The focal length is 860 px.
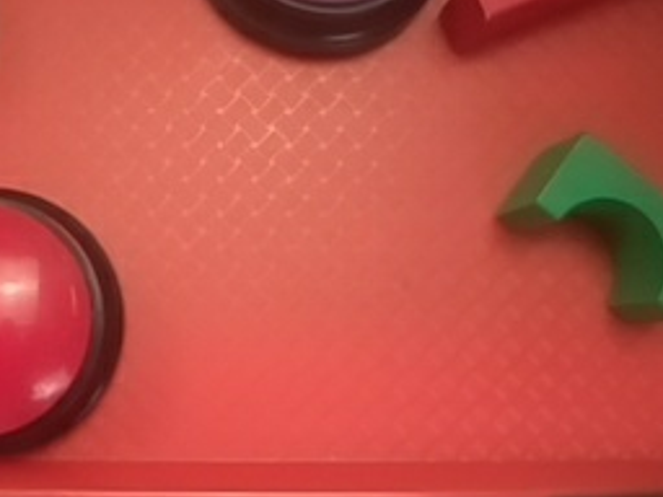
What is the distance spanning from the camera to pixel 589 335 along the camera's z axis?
0.311 metres

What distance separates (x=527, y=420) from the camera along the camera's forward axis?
30.2 centimetres

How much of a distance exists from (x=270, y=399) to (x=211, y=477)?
3.3 centimetres

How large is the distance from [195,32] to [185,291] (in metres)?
0.090

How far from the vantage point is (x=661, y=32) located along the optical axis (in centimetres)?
33.1

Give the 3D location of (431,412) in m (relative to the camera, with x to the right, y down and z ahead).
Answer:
(0.035, 0.056, 0.296)

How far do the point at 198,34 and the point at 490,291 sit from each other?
0.439 feet

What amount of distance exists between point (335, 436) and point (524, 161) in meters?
0.116

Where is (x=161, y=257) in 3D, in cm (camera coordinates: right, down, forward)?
(-5.6, 0.2, 28.6)

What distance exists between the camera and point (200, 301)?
28.6 cm

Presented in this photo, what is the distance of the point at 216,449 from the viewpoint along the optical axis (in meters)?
0.281

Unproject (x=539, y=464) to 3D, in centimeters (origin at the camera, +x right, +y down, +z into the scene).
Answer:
(7.2, 7.4, 30.1)

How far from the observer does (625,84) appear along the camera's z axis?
32.5 cm

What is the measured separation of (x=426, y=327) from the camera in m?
0.300

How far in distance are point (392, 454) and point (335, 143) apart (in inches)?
4.25

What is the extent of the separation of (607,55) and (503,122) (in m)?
0.047

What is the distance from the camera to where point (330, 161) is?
11.85 inches

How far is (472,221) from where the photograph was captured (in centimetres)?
30.8
